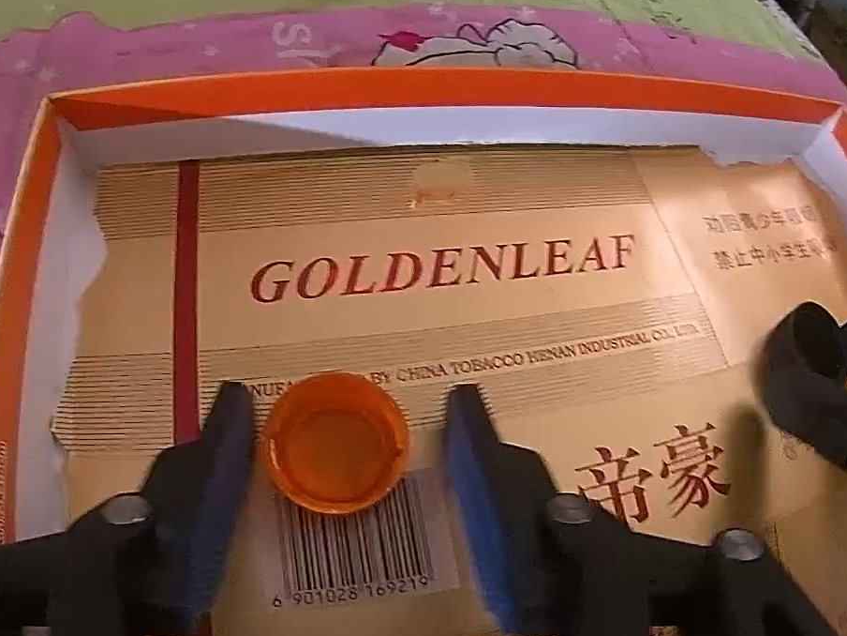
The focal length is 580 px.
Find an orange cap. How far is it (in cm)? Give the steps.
Position in the image: (335, 433)
Opposite edges: (263, 443), (408, 443)
Size in the image = 408 − 263 = 145 px
True size ≈ 3.0 cm
Depth = focal length × true size ÷ size in the image = 580 × 3.0 ÷ 145 = 12.0 cm
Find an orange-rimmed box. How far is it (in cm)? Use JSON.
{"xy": [169, 124], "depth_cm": 15.3}
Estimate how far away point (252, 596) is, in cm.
10.3
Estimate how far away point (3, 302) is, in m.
0.108
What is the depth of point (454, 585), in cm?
10.7
